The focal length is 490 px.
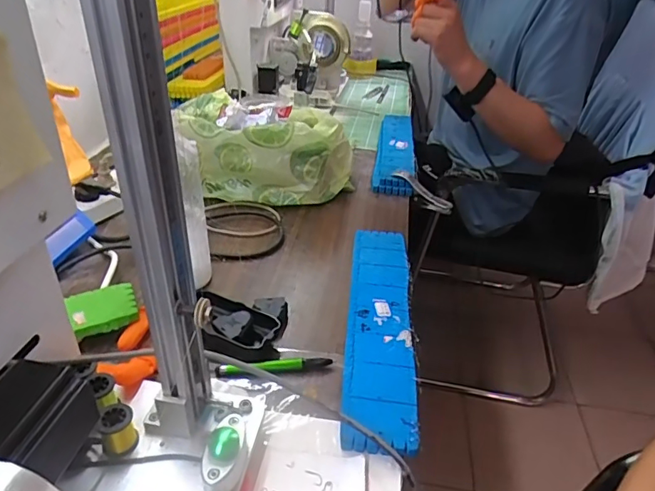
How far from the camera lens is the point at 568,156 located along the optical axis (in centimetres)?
106.3

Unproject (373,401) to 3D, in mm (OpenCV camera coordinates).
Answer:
(42, 144, 449)

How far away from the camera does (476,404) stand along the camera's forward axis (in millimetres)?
1266

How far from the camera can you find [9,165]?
0.915 feet

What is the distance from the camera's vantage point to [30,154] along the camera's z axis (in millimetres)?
294

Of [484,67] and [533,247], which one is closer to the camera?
[484,67]

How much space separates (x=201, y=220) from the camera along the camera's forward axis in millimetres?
582

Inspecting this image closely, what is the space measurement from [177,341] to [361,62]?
1.23 m

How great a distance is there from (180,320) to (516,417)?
1153mm

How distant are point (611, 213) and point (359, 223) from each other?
527mm

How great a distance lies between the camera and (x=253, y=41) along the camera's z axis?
107.3 centimetres

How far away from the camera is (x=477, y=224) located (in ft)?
3.57

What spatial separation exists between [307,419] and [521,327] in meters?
1.20

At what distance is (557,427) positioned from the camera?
1.24m

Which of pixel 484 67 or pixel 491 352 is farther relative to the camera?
pixel 491 352

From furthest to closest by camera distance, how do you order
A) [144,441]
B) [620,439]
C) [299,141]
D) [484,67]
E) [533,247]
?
1. [620,439]
2. [533,247]
3. [484,67]
4. [299,141]
5. [144,441]

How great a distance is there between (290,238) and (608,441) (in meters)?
1.04

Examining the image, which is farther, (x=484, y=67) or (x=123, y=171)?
(x=484, y=67)

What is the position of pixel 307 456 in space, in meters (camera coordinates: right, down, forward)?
(-0.017, 0.179, 0.412)

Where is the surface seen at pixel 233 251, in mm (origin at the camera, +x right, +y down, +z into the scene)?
(-127, 8, 661)

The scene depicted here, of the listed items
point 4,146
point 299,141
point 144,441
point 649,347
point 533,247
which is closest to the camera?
point 4,146

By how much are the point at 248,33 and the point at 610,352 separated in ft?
4.16

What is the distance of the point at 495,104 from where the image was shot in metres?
0.86
